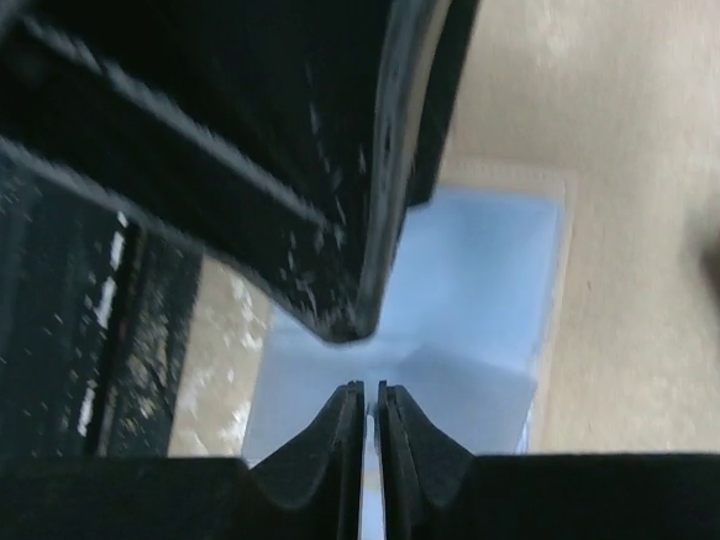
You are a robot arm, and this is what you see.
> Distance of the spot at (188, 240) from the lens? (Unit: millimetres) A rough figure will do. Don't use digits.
ninety-three millimetres
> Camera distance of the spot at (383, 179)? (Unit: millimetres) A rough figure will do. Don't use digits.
seventy-seven millimetres
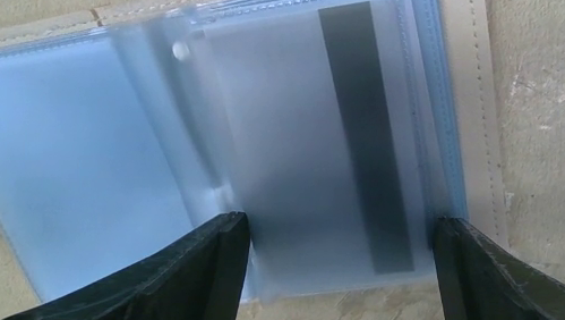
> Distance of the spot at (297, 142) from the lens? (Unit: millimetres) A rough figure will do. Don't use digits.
one hundred forty millimetres
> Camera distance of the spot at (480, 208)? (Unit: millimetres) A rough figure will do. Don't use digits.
one hundred forty millimetres
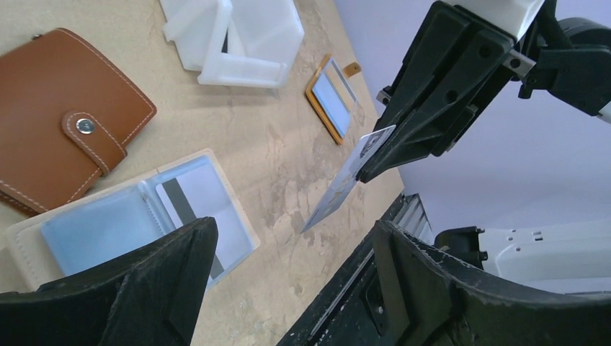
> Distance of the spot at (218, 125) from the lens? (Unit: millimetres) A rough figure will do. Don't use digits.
three hundred seven millimetres
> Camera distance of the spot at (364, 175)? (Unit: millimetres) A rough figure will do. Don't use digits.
two hundred eighteen millimetres
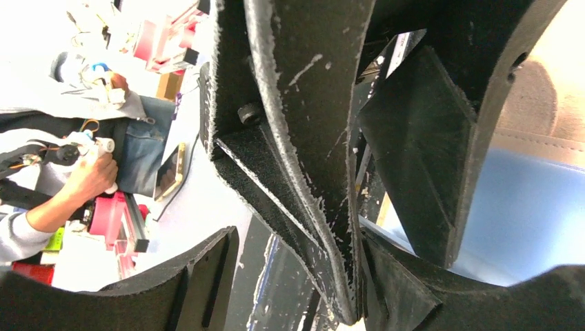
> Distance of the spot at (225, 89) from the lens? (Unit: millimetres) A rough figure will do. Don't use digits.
seventy-three millimetres
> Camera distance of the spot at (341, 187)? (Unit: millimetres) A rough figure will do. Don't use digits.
seventy-four millimetres
